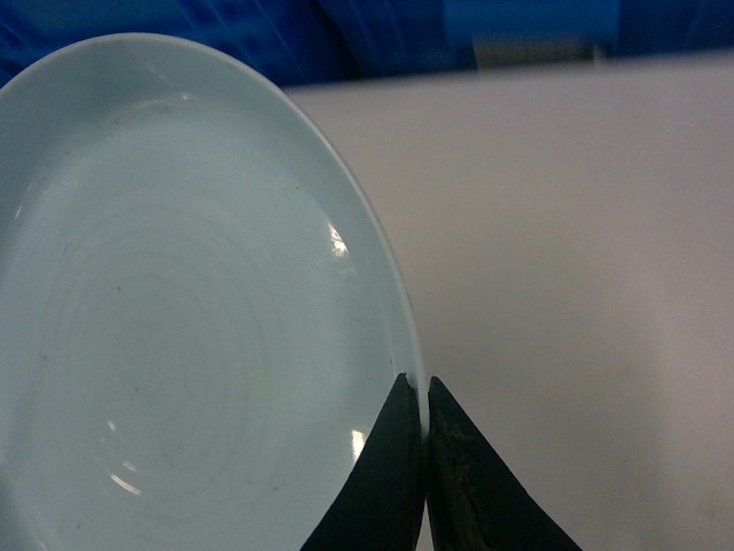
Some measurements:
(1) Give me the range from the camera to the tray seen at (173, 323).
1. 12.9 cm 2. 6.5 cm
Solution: 1
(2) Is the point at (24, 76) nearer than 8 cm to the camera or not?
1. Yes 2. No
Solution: 2
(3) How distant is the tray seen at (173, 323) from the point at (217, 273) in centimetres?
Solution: 2.0 cm
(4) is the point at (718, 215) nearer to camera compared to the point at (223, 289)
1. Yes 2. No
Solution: 2
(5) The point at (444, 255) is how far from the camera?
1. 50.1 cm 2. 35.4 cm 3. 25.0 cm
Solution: 3
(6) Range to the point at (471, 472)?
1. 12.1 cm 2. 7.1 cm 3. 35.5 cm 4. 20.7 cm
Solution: 2
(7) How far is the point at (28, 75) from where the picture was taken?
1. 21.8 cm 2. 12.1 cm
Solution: 2
